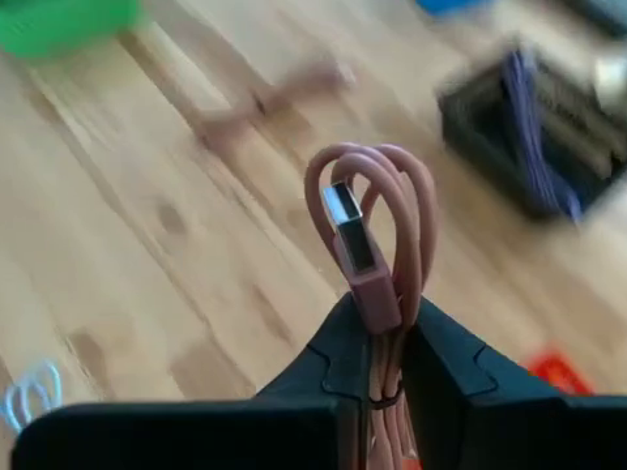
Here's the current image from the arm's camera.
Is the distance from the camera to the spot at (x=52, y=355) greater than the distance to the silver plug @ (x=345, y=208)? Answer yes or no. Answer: Yes
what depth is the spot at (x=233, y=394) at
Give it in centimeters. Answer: Roughly 31.7 centimeters
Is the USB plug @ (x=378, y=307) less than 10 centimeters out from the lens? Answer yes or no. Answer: Yes
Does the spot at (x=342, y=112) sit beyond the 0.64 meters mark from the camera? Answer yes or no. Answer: No
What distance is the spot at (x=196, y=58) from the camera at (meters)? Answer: Roughly 0.448 meters
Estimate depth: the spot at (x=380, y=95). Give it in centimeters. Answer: Roughly 42.3 centimeters
